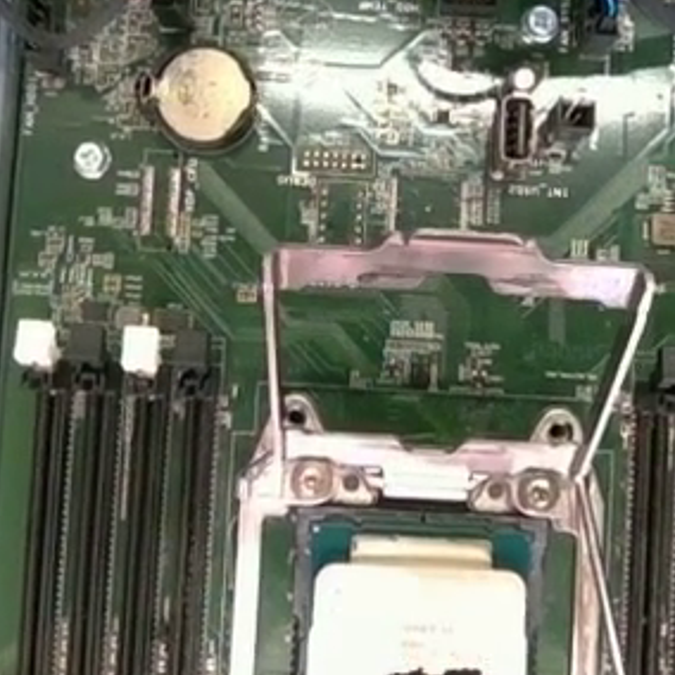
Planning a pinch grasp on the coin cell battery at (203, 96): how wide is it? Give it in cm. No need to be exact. 2 centimeters
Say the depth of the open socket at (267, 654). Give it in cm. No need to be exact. 19 centimeters
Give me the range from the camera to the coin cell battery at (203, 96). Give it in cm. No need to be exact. 20 centimeters
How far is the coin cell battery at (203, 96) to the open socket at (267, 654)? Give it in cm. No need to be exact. 12 centimeters
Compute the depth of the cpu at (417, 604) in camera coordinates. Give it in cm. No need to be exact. 19 centimeters
